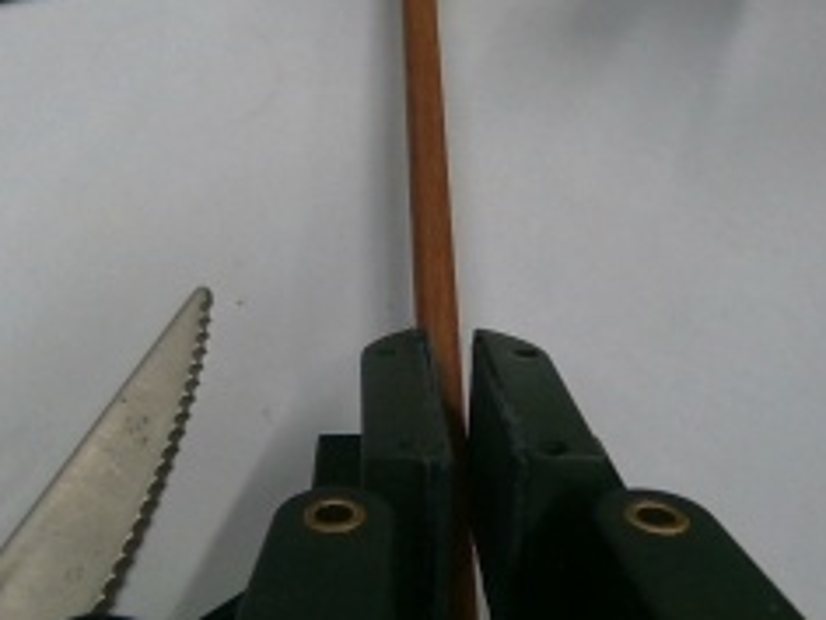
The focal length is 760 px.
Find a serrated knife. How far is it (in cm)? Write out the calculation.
Position in the image: (50, 583)
Edge pixels: (21, 522), (111, 589)
Size in pixels = sqrt((111 - 21)^2 + (589 - 522)^2) = 112 px
Real size ≈ 1.6 cm
Distance from the camera = focal length * real size / size in pixels = 760 * 1.6 / 112 = 10.9 cm
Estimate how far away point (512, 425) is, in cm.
8.2
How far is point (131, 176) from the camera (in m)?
0.144
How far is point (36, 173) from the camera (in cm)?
14.2
